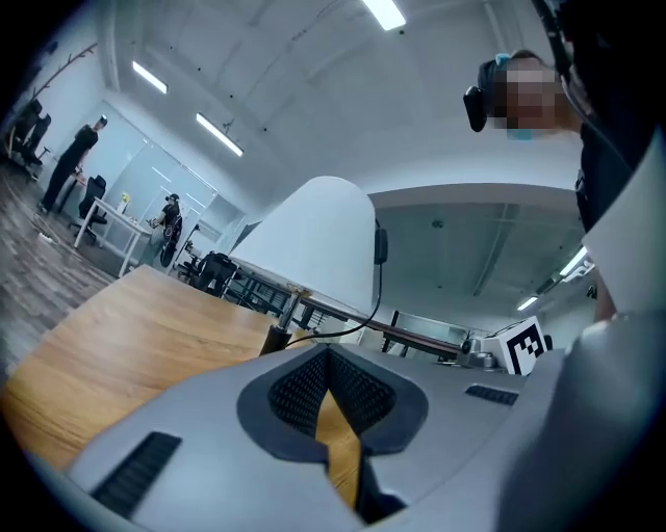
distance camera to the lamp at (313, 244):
14 centimeters
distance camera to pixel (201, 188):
308 centimeters
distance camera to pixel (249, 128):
249 centimeters
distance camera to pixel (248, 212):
405 centimeters
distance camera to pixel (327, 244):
15 centimeters
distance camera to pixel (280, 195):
366 centimeters
